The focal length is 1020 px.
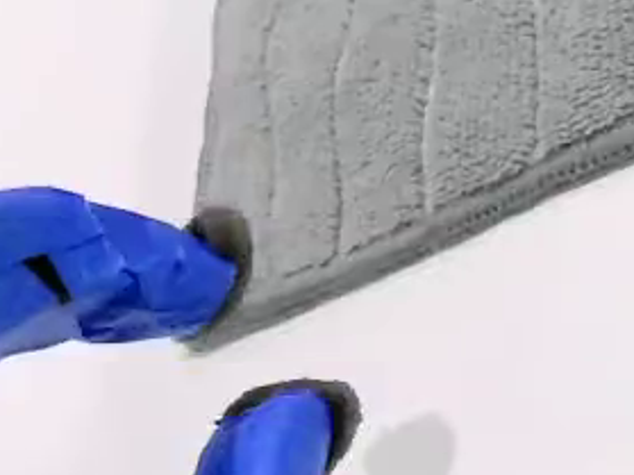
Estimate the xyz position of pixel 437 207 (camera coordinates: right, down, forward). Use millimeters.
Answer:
(24, -6, 207)

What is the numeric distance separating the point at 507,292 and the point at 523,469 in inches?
1.34

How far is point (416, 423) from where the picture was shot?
19.4cm

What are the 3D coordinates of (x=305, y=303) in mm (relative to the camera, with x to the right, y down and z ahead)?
(-3, 15, 233)

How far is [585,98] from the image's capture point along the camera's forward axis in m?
0.188

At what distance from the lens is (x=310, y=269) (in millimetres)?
232

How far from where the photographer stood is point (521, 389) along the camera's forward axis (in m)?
0.179

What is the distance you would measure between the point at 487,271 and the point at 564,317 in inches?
0.87

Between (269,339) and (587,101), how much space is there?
0.303 feet

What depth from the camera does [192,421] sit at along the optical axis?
9.75 inches

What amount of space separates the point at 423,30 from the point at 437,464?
99mm

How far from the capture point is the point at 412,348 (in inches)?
7.95

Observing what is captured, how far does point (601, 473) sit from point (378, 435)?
5.2 cm

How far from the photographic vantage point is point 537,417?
17.4 cm

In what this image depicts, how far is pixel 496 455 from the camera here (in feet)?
0.581

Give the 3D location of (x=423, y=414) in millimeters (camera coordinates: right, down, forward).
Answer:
(20, 34, 193)

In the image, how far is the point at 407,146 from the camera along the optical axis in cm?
22.0

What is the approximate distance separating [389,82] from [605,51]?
0.058 metres
